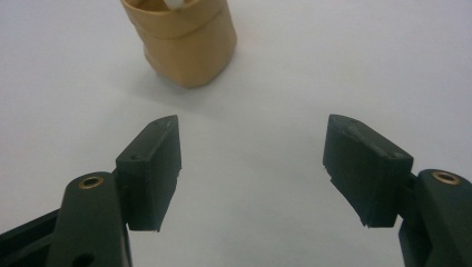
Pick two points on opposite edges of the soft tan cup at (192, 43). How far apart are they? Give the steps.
Real size: about 8.0 cm
Edges: (144, 43), (235, 43)
Size in the image = 235 - 144 = 91 px
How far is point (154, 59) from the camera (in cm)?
20.2
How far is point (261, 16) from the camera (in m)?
0.273
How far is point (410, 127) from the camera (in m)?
0.193
